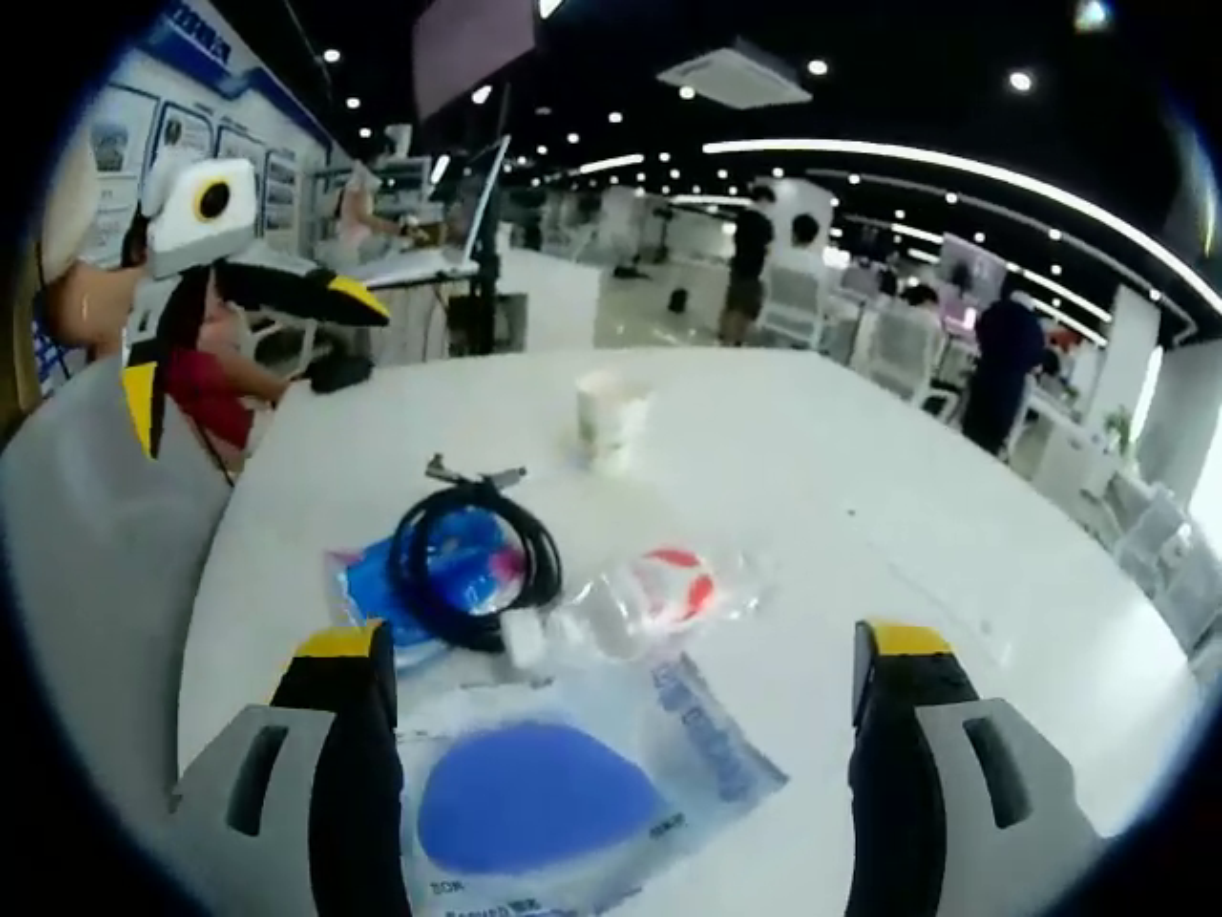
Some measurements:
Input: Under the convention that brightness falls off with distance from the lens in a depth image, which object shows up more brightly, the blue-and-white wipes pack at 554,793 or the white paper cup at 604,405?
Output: The blue-and-white wipes pack.
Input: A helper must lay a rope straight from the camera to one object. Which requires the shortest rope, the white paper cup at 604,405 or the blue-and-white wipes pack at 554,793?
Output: The blue-and-white wipes pack.
